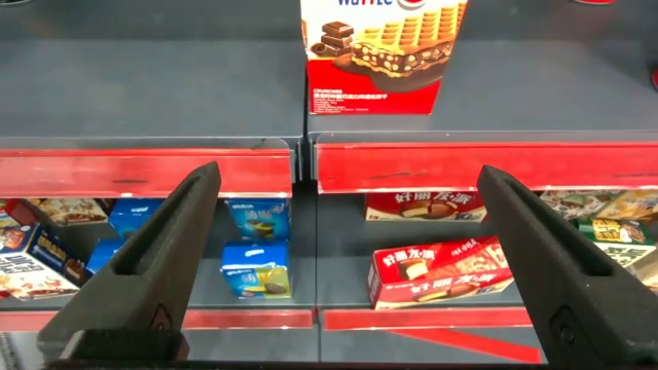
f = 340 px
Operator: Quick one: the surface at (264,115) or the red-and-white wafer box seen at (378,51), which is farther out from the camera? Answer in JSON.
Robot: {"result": "surface at (264,115)"}
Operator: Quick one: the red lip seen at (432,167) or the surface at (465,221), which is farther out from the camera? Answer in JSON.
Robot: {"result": "surface at (465,221)"}
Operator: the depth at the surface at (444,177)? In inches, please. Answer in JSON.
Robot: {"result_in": 9.6}
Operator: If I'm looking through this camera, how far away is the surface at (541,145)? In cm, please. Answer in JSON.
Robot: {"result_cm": 23.6}
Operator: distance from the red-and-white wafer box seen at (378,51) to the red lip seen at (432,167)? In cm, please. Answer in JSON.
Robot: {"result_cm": 8.9}
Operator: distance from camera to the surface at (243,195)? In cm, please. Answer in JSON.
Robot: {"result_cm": 25.0}
